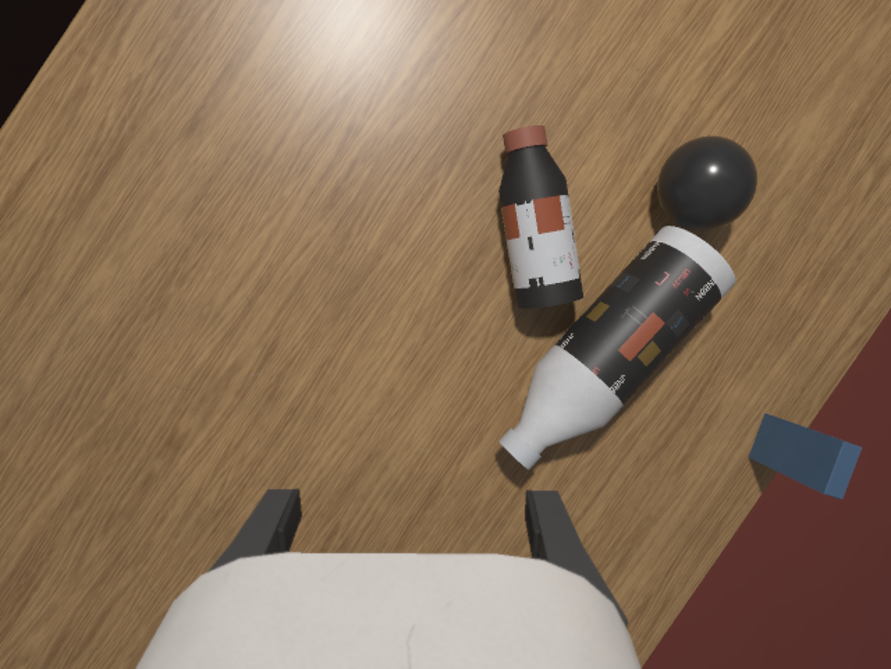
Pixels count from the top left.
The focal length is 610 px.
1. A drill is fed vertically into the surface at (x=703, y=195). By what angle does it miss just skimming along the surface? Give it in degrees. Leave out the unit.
53
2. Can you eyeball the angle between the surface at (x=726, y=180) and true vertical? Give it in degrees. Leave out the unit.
82
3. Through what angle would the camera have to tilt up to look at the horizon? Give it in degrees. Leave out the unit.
81
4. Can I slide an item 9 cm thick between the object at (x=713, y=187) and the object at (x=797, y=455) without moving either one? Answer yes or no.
yes
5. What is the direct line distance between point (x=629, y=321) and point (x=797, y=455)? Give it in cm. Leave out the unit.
17
